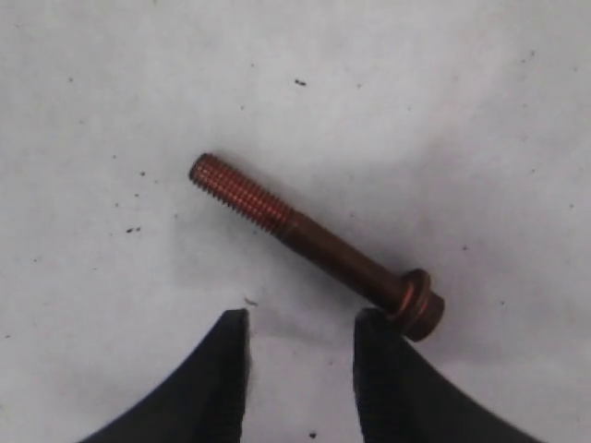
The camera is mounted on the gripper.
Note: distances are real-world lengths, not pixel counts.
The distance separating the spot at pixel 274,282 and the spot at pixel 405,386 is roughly 67 mm.
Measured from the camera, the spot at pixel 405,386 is 76 mm away.
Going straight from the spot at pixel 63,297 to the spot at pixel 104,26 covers 81 mm.
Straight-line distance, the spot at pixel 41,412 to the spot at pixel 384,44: 162 mm.
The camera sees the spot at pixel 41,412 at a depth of 157 mm.
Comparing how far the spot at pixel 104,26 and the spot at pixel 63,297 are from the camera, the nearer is the spot at pixel 104,26.
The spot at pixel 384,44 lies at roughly 112 mm from the camera.
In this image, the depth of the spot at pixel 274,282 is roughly 138 mm.
